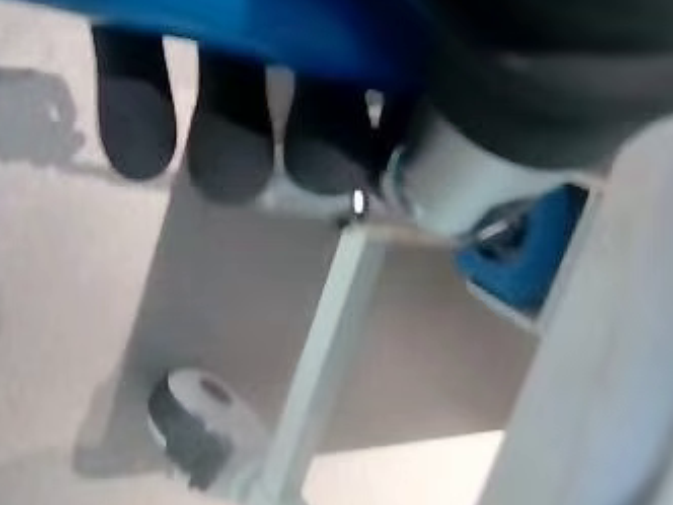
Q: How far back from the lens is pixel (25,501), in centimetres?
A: 66.1 centimetres
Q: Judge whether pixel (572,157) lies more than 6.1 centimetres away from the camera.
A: yes
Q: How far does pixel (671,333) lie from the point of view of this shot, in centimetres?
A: 22.6 centimetres
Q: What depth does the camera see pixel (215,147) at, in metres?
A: 0.130 metres
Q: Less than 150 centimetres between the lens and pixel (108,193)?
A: yes
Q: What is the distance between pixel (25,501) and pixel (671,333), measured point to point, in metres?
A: 0.662 metres
